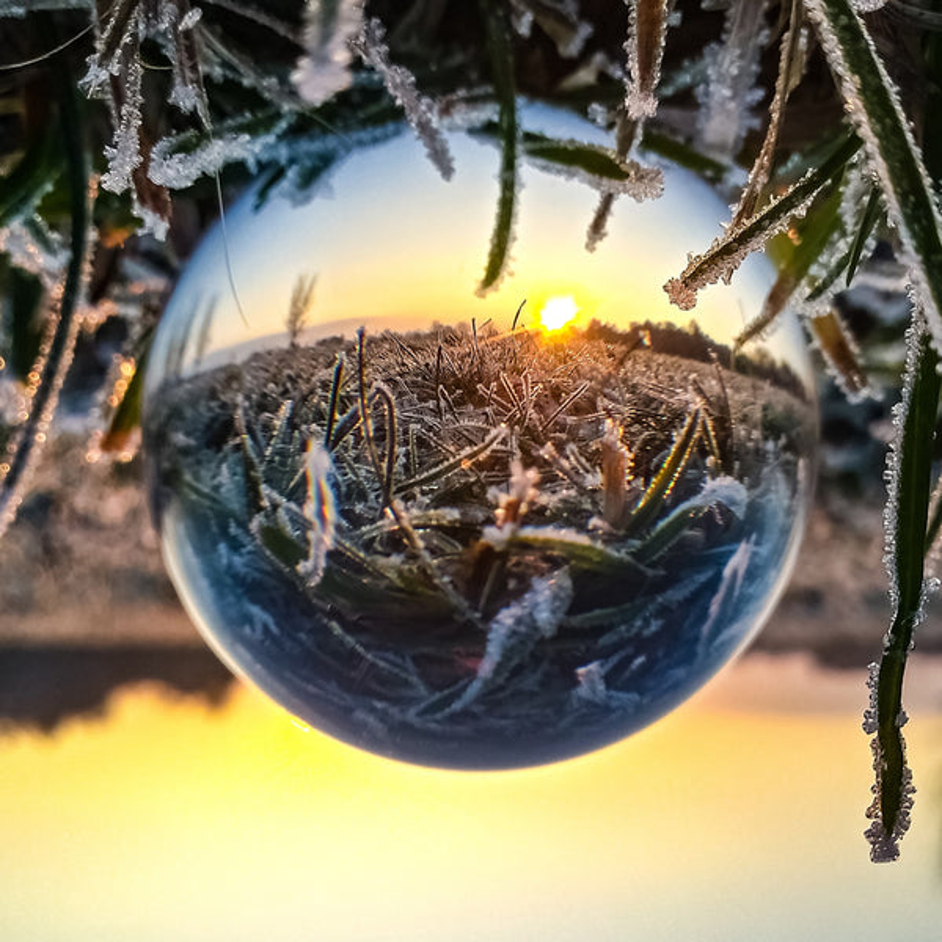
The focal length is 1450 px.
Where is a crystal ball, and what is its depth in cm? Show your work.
Position in the image: (474, 449)
Opposite edges: (149, 360), (799, 534)
Apparent span = sqrt((799 - 149)^2 + (534 - 360)^2) = 673 px
Real span: about 8.0 cm
Distance from the camera = focal length * real span / apparent span = 1450 * 8.0 / 673 = 17.2 cm
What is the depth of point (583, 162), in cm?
18.2
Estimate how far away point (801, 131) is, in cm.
22.5
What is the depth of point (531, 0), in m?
0.206
